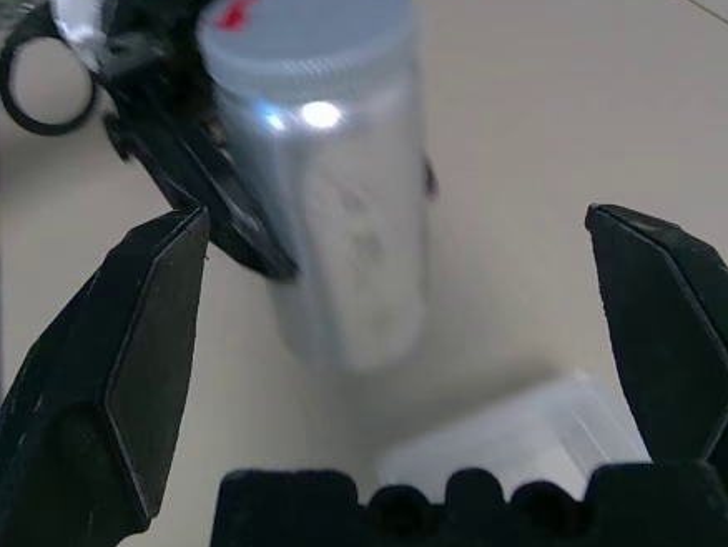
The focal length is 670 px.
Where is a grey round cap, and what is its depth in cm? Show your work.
Pixel: (304, 34)
Endpoints: (203, 50), (414, 19)
Size in pixels = √((414 − 203)² + (50 − 19)²) = 213 px
True size ≈ 5.1 cm
Distance = focal length × true size ÷ size in pixels = 670 × 5.1 ÷ 213 = 16.0 cm
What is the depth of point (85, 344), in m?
0.084
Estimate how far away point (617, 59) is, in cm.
52.7
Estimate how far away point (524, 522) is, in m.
0.061
